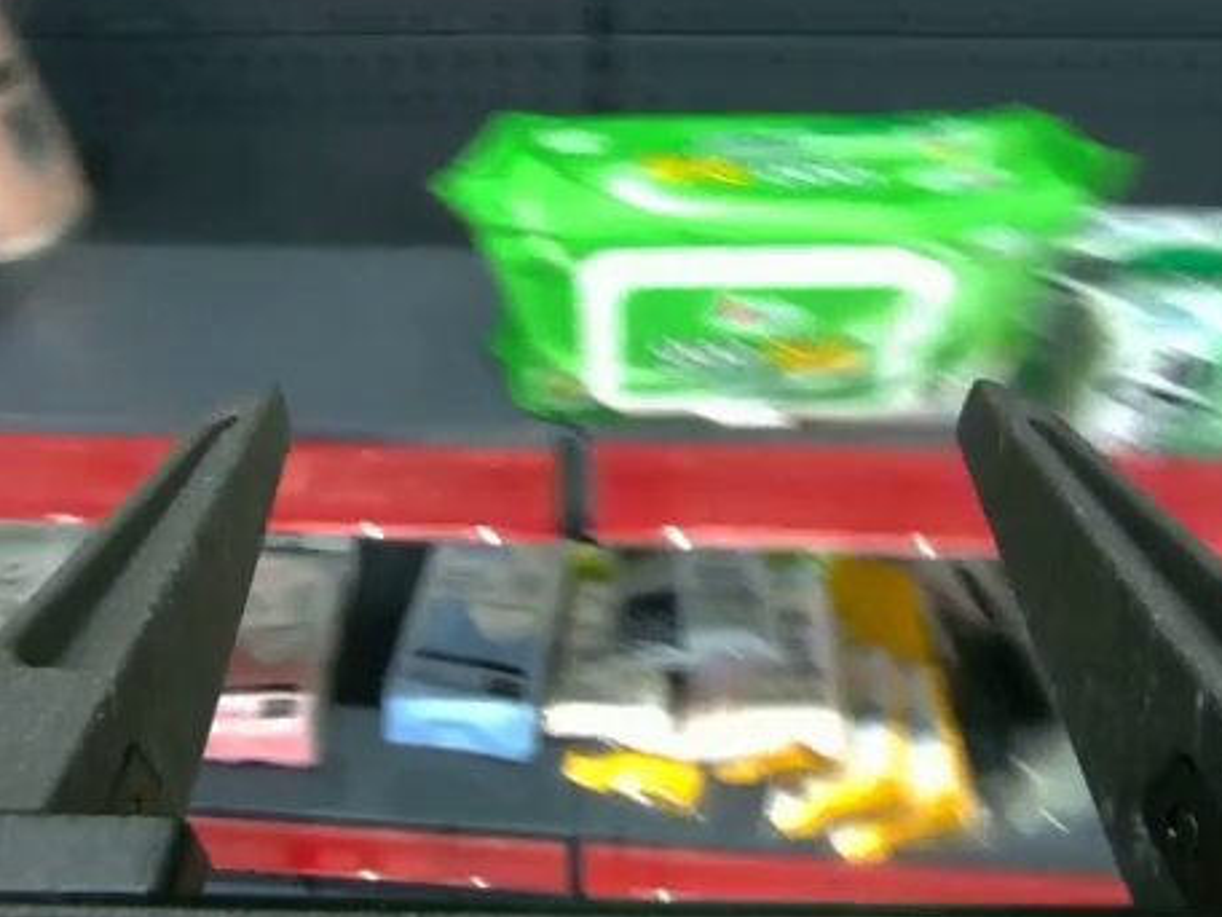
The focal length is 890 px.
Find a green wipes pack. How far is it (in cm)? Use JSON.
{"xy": [765, 269], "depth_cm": 28.4}
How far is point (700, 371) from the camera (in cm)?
31.5
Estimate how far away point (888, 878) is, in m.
0.64
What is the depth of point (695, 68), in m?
0.53
